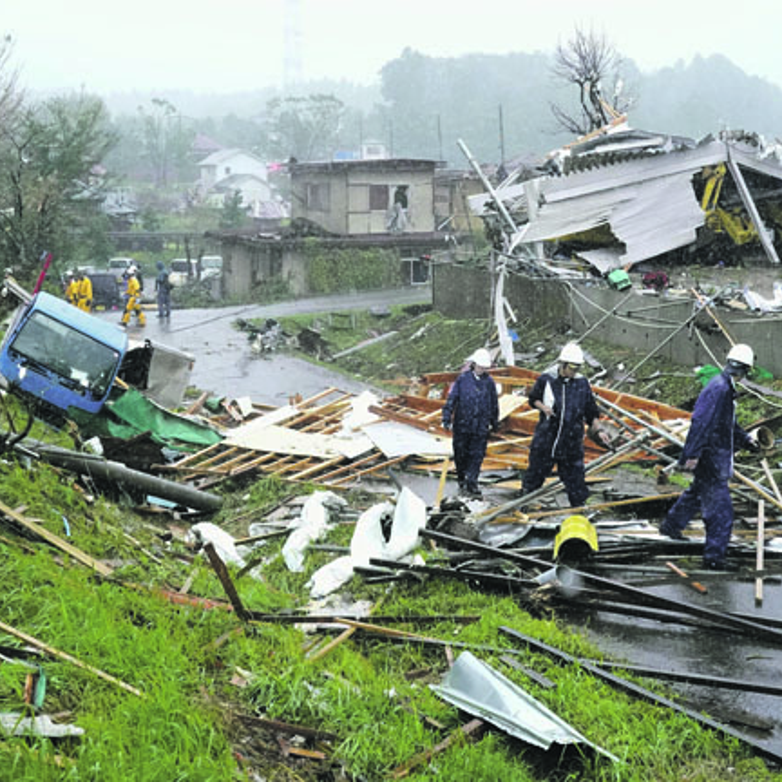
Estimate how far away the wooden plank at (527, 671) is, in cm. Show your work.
Edge pixels: (502, 655), (554, 689)
Actual size ~ 38.9 cm
Size in pixels = sqrt((554 - 502)**2 + (689 - 655)**2) = 62 px
Focal length ~ 920 px
Depth = focal length * actual size / size in pixels = 920 * 38.9 / 62 = 577.2 cm
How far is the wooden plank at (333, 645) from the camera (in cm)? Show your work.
Edge pixels: (308, 661), (355, 628)
Actual size ~ 37.0 cm
Size in pixels = sqrt((355 - 308)**2 + (661 - 628)**2) = 57 px
Depth = focal length * actual size / size in pixels = 920 * 37.0 / 57 = 597.2 cm
